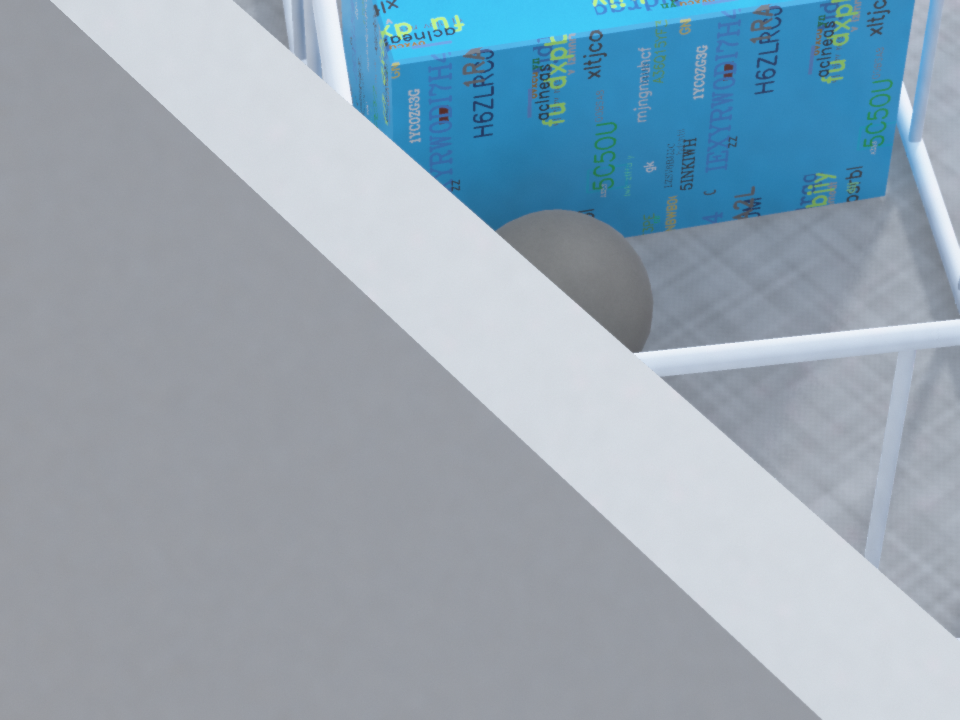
1. What's the depth to pixel column 338, row 87? No need to be exact.
Close to 0.57 m.
2. What's the depth to pixel column 679, row 139? No need to be exact.
Close to 0.67 m.
3. What's the depth to pixel column 647, row 50? No need to be exact.
Close to 0.64 m.
4. What's the depth to pixel column 954, row 322? No need to be exact.
Close to 0.53 m.
5. What's the depth to pixel column 475, row 708? No need to be exact.
Close to 0.42 m.
6. What's the depth to pixel column 297, row 27? No need to be exact.
Close to 0.71 m.
